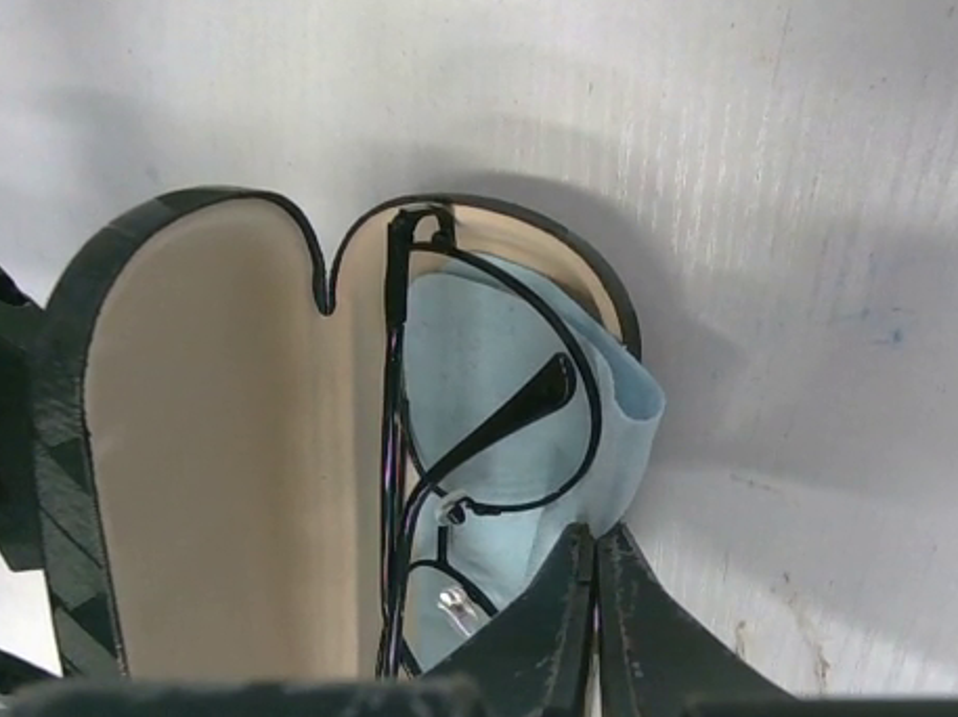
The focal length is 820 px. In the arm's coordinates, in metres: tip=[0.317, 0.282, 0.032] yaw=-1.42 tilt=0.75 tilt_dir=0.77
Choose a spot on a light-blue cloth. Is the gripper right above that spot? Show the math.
Light-blue cloth: at (479, 340)
Where the gripper would land: (639, 510)
Error right in the picture: about -0.021 m
Error up in the picture: about 0.037 m
Picture right, in the arm's axes = (cos(yaw), sin(yaw)) = (cos(-1.42), sin(-1.42)) = (0.150, -0.989)
Picture up, in the arm's axes = (-sin(yaw), cos(yaw)) = (0.989, 0.150)
Move = error right * picture right + error up * picture up = -0.021 * (0.150, -0.989) + 0.037 * (0.989, 0.150) = (0.033, 0.026) m
Target = tip + move = (0.317, 0.282) + (0.033, 0.026) = (0.350, 0.308) m
Distance to move = sqrt(0.033^2 + 0.026^2) = 0.042 m
Lined up (within 0.02 m)? 0.042 >= 0.02, so no
